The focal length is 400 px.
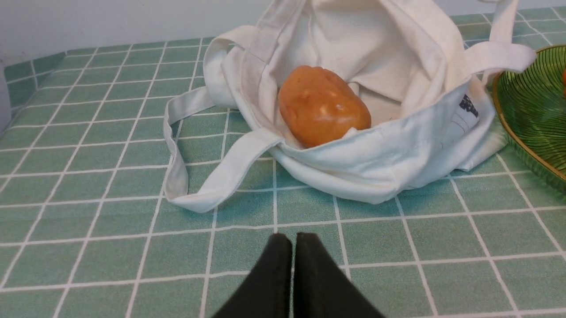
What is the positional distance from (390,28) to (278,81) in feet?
0.358

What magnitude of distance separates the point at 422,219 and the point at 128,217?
0.727 ft

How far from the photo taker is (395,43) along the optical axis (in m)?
0.355

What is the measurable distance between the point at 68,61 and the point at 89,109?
131mm

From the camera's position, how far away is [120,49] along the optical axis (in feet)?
1.734

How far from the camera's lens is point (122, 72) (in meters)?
0.481

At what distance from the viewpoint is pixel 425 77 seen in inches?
11.90

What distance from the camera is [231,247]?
11.14 inches

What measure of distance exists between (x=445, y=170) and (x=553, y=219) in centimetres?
8.0

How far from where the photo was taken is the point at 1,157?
1.225 feet

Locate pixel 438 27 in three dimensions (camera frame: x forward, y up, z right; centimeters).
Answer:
(31.6, 10.8, 12.1)

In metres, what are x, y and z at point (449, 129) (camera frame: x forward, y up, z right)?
(0.303, 0.026, 0.124)

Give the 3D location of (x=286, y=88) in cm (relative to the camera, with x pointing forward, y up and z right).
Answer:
(34.1, 6.5, 0.2)

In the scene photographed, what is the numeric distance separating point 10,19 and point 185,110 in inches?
11.50

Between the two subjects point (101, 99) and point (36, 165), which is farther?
point (101, 99)

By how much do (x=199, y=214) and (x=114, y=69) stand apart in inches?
10.99

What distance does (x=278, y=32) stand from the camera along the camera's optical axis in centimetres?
37.1

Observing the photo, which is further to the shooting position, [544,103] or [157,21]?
[157,21]

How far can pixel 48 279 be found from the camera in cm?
27.2

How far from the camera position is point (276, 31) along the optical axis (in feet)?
1.214

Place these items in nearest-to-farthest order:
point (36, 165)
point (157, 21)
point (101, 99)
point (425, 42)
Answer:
point (425, 42), point (36, 165), point (101, 99), point (157, 21)

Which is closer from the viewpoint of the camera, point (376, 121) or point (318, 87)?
point (318, 87)

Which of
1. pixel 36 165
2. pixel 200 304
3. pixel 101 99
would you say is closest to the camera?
pixel 200 304
